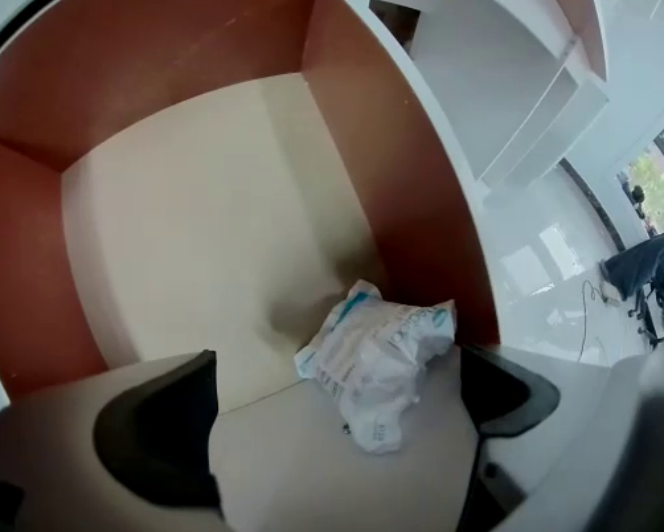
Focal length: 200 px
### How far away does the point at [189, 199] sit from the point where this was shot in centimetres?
13.3 cm

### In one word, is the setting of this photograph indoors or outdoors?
Indoors

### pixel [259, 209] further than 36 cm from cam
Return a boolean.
false

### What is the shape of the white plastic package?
Irregular and crumpled

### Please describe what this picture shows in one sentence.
A crumpled white plastic package with blue markings lies between two black gripper fingers, in front of a pale surface bordered by reddish-brown panels, with a glossy floor visible to the right.

